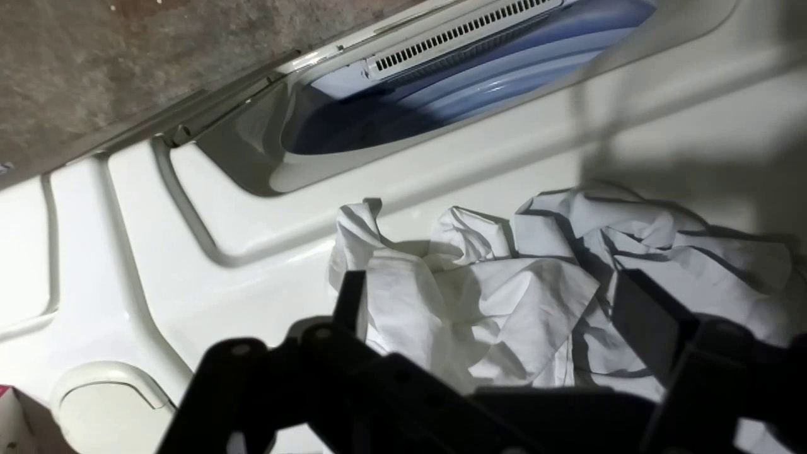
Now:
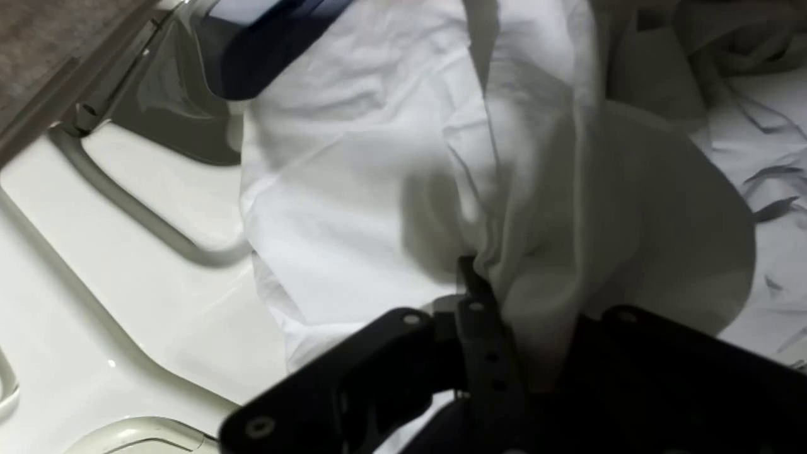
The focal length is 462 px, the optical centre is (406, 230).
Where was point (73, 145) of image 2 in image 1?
[164, 151]
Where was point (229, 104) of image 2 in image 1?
[286, 155]
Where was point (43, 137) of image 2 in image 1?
[147, 140]
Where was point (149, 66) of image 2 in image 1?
[246, 111]
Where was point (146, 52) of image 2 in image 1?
[248, 100]
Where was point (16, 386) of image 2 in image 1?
[56, 309]
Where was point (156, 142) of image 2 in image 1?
[218, 165]
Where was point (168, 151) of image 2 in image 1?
[223, 174]
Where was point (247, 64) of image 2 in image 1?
[329, 127]
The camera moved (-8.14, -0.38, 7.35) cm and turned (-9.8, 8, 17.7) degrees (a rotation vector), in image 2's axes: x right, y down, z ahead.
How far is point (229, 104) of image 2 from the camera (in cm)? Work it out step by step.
Same point in image 1: (286, 155)
Lens distortion: small
Without the rotation = (286, 155) rotated by (9.8, -8, -17.7) degrees = (177, 121)
Parallax in x = 177 - 229 = -52 px
Pixels from centre = 177 - 406 = -229 px
Depth = (focal length * move right - pixels from centre * move ahead) / parallax = (462 * (-8.14) - (-229) * 7.35) / (-52) = (-3760.68 - (-1683.15)) / (-52) = -2077.53 / (-52) = 40.0 cm
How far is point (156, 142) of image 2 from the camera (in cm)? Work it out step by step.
Same point in image 1: (218, 165)
Lens distortion: small
Without the rotation = (218, 165) rotated by (9.8, -8, -17.7) degrees = (106, 153)
Parallax in x = 106 - 156 = -50 px
Pixels from centre = 106 - 406 = -300 px
Depth = (focal length * move right - pixels from centre * move ahead) / parallax = (462 * (-8.14) - (-300) * 7.35) / (-50) = (-3760.68 - (-2205)) / (-50) = -1555.68 / (-50) = 31.1 cm
